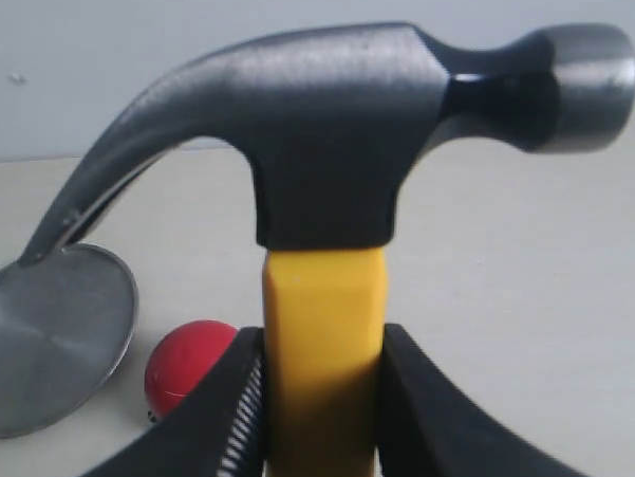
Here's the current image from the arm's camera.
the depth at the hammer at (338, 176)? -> 8.6 centimetres
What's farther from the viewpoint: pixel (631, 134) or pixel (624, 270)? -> Pixel (631, 134)
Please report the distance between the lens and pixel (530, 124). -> 8.6 centimetres
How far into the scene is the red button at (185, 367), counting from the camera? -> 41.8 centimetres
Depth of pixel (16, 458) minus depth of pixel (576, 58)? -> 39.8 centimetres
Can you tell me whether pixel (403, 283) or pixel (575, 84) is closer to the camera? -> Pixel (575, 84)
